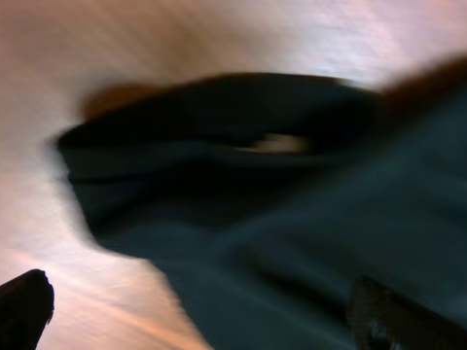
Query: Give the horizontal offset in the image from the fingertips to the black garment located at (261, 227).
Result: 0.03 m right
Query: How far away along the pointing direction is the black garment located at (261, 227) from the gripper fingertips?
Result: approx. 0.07 m
